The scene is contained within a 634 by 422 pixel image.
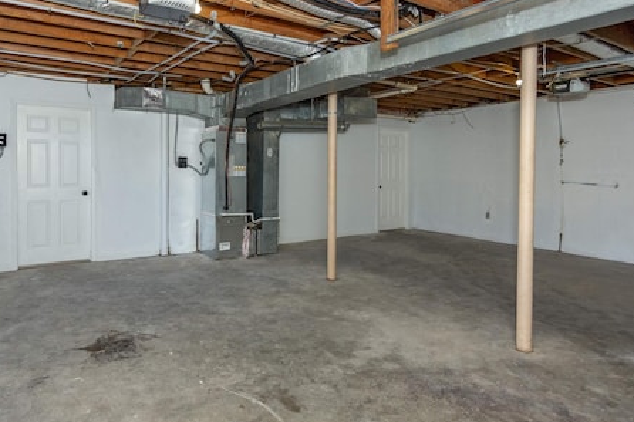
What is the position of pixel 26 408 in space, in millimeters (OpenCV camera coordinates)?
(-1495, 1007, 2281)

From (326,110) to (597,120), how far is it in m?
3.80

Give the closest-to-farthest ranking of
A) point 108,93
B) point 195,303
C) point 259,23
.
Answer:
point 259,23, point 195,303, point 108,93

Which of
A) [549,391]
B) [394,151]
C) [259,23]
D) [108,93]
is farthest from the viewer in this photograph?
[394,151]

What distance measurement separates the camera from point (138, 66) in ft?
14.9

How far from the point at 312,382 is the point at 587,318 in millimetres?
2563

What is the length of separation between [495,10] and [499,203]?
538 cm

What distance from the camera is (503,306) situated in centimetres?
399

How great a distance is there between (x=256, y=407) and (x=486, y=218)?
6.18m

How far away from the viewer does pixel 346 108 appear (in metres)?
5.97

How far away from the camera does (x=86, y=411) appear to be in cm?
227

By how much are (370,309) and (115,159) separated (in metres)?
3.91

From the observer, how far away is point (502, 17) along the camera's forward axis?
7.97 feet

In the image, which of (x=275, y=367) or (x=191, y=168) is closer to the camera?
(x=275, y=367)

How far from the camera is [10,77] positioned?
4.84 metres

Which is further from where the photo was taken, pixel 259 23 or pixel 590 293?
pixel 590 293

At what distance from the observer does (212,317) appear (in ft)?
11.8

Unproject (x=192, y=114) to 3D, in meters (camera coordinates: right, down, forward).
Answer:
(-1.73, -1.36, 5.87)

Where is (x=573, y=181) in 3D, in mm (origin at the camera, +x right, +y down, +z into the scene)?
(3737, -450, 6264)

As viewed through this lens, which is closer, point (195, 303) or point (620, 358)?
point (620, 358)

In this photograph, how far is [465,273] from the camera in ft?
17.1

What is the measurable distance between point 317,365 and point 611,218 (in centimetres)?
515

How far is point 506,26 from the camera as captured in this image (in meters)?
2.42
